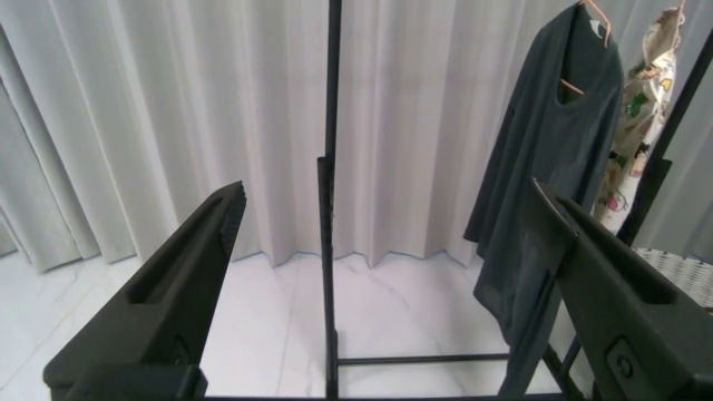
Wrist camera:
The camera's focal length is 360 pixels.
- camera range to the spot at (263,295) (m): 1.4
- camera range to the spot at (52,51) (m): 1.2
- the spot at (116,46) camera distance (m): 1.2
- range to the spot at (369,293) (m): 1.4
- estimated depth of the spot at (303,129) (m): 1.3
- the spot at (50,326)–the spot at (116,46) distance (m): 1.0
- the spot at (263,295) ↔ the spot at (344,54) distance (m): 0.9
